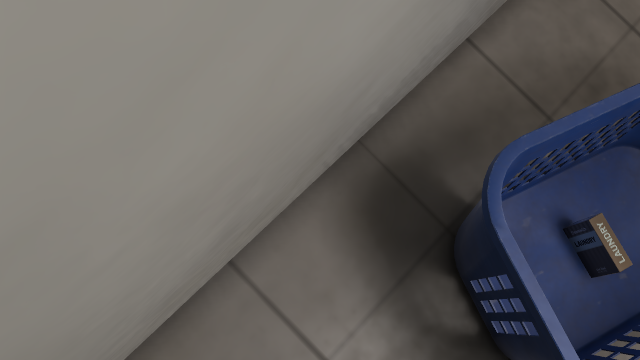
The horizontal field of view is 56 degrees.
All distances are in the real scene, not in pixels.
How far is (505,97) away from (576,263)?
1.047 ft

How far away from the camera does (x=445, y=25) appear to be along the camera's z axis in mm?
688

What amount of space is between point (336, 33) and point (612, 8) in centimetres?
109.3

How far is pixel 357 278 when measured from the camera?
95.1cm

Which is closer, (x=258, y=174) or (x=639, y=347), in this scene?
(x=258, y=174)

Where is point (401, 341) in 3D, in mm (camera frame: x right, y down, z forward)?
(127, 252, 936)

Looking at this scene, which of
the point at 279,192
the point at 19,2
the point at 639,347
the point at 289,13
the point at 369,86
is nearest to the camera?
the point at 19,2

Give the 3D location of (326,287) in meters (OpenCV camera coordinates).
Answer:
(0.010, 0.168, 0.937)

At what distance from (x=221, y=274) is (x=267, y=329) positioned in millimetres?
108

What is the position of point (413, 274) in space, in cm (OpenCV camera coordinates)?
(15.1, 15.3, 97.1)

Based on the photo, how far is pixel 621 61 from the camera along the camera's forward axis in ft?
3.854

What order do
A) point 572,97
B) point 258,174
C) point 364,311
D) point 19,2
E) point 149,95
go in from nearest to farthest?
point 19,2 → point 149,95 → point 258,174 → point 364,311 → point 572,97

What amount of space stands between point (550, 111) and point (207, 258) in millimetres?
737

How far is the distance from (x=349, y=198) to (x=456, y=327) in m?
0.268

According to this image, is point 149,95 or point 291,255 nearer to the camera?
point 149,95

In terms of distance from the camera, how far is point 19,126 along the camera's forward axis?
148 mm

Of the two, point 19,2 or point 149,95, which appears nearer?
point 19,2

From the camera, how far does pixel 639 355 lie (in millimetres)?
878

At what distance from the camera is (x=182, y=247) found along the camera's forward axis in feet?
1.576

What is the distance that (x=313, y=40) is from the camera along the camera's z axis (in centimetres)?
29.6

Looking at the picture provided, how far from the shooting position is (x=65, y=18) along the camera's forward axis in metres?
0.128

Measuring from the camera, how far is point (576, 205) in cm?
106.0

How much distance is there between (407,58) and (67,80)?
1.774ft
